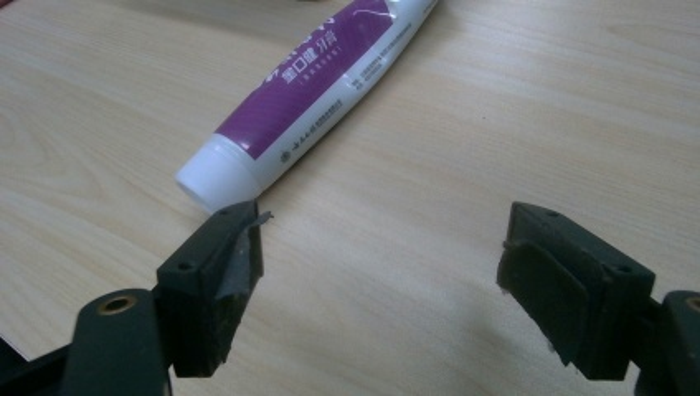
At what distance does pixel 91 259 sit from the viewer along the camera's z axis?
5.82 inches

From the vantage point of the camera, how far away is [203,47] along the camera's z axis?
0.700 ft

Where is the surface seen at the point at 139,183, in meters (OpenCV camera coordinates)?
(-0.097, -0.007, 0.165)

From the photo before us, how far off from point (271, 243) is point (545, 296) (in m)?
0.097

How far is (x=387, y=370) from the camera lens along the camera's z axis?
114mm

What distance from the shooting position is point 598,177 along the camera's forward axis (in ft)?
0.458

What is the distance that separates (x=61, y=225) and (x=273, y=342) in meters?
0.115

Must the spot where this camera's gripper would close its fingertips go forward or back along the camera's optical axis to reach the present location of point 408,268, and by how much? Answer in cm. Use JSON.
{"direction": "forward", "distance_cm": 1.8}

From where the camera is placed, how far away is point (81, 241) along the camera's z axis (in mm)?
153

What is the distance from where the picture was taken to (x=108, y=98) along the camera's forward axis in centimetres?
20.0

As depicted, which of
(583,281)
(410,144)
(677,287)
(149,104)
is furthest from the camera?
(149,104)

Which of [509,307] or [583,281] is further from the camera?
[509,307]

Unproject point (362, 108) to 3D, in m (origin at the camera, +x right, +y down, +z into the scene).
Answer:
(0.007, -0.044, 0.172)

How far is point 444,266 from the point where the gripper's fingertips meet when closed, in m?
0.035

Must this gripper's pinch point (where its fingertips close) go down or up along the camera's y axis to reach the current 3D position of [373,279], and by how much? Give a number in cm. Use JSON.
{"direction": "down", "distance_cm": 2.1}

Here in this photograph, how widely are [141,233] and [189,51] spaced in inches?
4.71

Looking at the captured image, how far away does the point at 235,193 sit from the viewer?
0.133 meters

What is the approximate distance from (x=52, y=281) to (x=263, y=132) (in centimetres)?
10.7

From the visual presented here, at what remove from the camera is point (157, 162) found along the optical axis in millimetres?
171

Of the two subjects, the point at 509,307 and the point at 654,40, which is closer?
the point at 509,307

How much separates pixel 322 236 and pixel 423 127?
6.8 cm

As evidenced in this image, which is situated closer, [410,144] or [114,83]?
[410,144]

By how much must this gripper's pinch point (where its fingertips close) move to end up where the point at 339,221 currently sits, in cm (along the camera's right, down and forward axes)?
(-1.3, 0.1, 3.0)

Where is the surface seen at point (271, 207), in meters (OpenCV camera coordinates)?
(-0.032, 0.003, 0.150)

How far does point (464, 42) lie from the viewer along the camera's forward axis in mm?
188

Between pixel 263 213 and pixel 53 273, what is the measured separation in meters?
0.090

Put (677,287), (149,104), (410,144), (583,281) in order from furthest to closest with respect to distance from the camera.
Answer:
(149,104) → (410,144) → (677,287) → (583,281)
